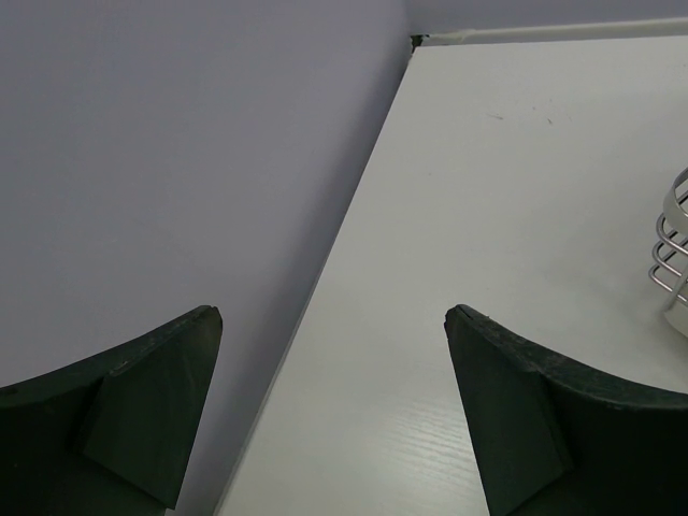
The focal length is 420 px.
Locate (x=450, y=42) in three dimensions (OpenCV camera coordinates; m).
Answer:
(0.141, -0.302, 0.568)

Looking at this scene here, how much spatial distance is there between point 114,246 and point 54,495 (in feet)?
0.67

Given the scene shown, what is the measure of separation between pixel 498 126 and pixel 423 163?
0.296 feet

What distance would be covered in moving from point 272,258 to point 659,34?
0.49 m

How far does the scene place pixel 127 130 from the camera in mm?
243

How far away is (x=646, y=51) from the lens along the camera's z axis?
0.45 m

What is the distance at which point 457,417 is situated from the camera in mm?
312

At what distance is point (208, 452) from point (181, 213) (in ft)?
0.64

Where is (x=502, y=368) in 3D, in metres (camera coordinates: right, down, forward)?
(0.036, 0.024, 0.097)

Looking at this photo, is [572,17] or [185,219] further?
[572,17]

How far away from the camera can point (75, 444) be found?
0.07 m

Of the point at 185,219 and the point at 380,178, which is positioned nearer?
the point at 185,219

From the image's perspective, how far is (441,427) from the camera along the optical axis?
1.024 feet

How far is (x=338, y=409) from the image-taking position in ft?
1.12

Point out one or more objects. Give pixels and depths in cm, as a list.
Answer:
- white table (506, 214): 38.9 cm
- lavender wall (161, 140): 26.5 cm

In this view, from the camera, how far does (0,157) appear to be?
0.19 metres

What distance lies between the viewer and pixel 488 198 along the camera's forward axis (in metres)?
0.40

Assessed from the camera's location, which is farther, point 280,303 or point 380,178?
point 380,178
